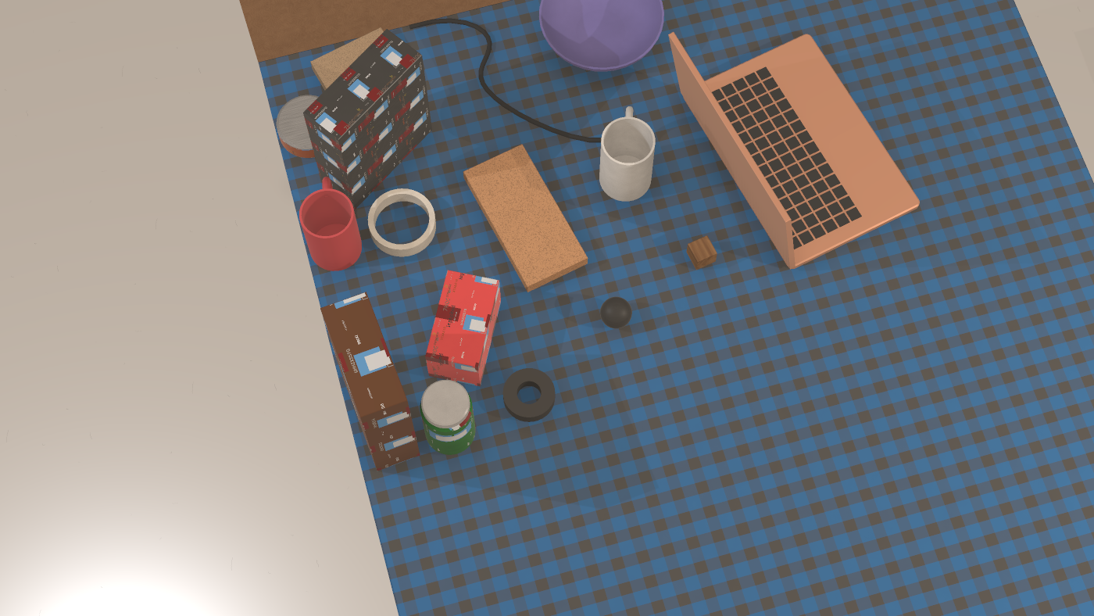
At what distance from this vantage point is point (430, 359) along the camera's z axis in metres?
2.357

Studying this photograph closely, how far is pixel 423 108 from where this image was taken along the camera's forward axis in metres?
2.484

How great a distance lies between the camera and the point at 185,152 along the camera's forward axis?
3557 millimetres

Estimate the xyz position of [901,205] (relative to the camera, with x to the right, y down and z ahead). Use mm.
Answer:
(487, -140, 2499)

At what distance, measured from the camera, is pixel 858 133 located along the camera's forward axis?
2.541 m

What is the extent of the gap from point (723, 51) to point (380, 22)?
705mm

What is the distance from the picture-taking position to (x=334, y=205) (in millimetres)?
2445

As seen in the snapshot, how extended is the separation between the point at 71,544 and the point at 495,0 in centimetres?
123.0

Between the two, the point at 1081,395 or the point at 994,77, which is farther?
the point at 994,77

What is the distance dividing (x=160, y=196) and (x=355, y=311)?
141.7 cm

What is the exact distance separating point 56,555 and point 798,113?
1587mm

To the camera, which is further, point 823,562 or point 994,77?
point 994,77

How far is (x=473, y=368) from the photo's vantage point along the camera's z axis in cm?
235.5

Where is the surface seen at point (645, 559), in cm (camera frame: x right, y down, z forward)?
(12.6, 32.1, 232.8)

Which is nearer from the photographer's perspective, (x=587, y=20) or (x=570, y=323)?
(x=570, y=323)

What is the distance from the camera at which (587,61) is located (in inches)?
101.89

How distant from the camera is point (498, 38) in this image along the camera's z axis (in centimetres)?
261.4
